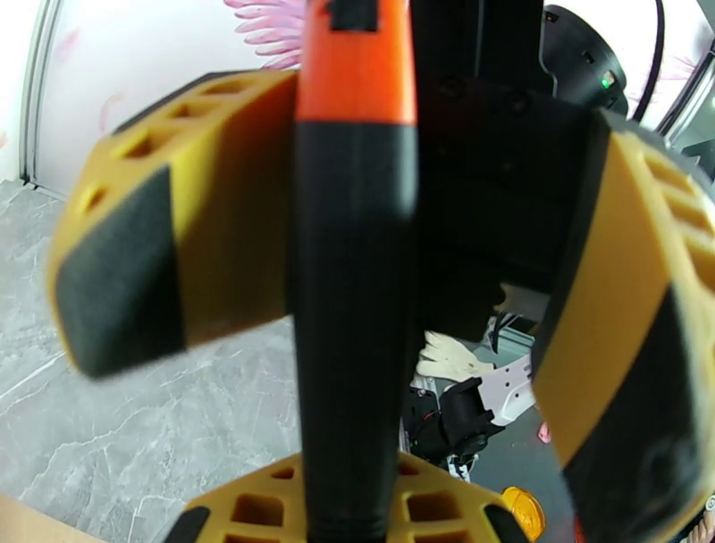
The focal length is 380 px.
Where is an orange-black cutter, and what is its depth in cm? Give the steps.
Location: (353, 268)
Edge pixels: (295, 270), (415, 272)
Apparent size = sqrt((415 - 295)^2 + (272 - 270)^2) = 120 px
True size ≈ 1.5 cm
Distance = focal length * true size / apparent size = 380 * 1.5 / 120 = 4.8 cm
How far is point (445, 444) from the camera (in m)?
0.46
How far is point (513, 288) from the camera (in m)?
0.09
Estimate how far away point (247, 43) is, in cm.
41.6
